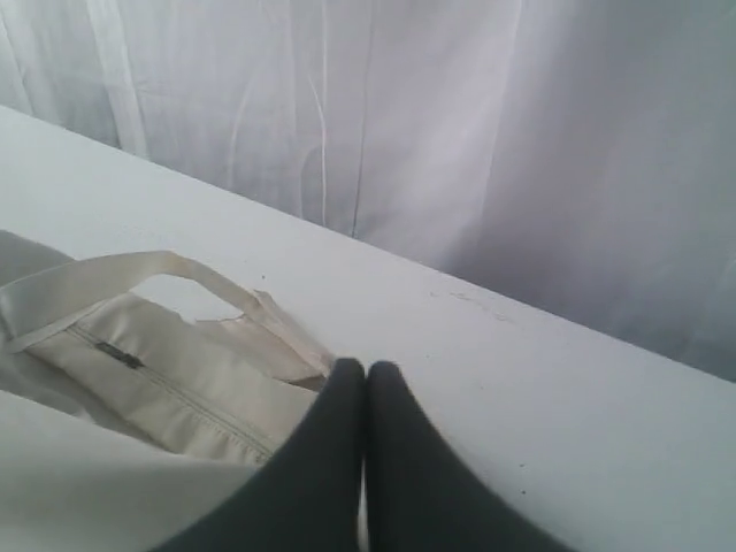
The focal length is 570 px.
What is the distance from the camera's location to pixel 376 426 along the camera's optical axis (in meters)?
0.091

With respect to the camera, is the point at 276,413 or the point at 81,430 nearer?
the point at 81,430

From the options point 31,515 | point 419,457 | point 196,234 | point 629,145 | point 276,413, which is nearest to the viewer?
point 419,457

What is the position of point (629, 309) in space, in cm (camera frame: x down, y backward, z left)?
(6.4, -64.3, -29.7)

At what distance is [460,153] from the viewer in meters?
0.648

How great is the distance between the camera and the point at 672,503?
0.436 m

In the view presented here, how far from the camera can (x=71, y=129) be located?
3.403ft

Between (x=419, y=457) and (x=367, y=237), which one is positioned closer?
(x=419, y=457)

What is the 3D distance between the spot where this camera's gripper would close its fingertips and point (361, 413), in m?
0.027

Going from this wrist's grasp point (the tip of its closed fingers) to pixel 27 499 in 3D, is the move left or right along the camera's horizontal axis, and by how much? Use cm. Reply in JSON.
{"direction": "left", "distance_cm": 16.2}

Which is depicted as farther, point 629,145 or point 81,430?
point 629,145

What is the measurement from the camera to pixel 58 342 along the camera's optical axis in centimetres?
42.5

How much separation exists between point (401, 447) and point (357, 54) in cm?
63.1

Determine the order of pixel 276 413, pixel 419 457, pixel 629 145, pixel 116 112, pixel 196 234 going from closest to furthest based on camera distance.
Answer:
1. pixel 419 457
2. pixel 276 413
3. pixel 629 145
4. pixel 196 234
5. pixel 116 112

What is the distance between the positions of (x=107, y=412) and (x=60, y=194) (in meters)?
0.420

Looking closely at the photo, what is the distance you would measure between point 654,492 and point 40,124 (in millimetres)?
927

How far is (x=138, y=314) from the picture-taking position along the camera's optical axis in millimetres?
472

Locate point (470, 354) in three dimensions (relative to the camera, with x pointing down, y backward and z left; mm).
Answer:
(98, -547, -101)

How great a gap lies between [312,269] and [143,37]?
45.5cm

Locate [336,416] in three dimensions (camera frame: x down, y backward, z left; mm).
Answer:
(26, -91, 5)

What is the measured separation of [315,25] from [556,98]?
0.952 feet

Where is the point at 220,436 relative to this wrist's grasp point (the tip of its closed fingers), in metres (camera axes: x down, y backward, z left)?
(0.097, -0.280, 0.102)

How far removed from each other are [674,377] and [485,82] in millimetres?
344

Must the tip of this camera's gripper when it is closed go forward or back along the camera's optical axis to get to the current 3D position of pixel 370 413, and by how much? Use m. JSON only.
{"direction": "back", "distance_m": 0.026}

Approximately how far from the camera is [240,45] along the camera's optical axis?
0.737 metres

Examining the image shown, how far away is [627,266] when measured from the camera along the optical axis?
0.616 meters

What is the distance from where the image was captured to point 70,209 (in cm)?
69.5
